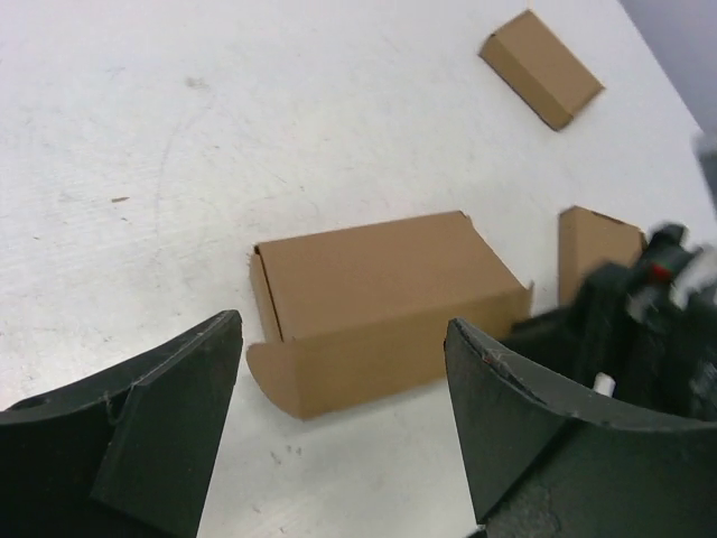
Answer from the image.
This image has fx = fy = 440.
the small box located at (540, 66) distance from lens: 491 mm
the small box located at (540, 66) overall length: 131 mm
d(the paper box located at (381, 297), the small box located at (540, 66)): 371 mm
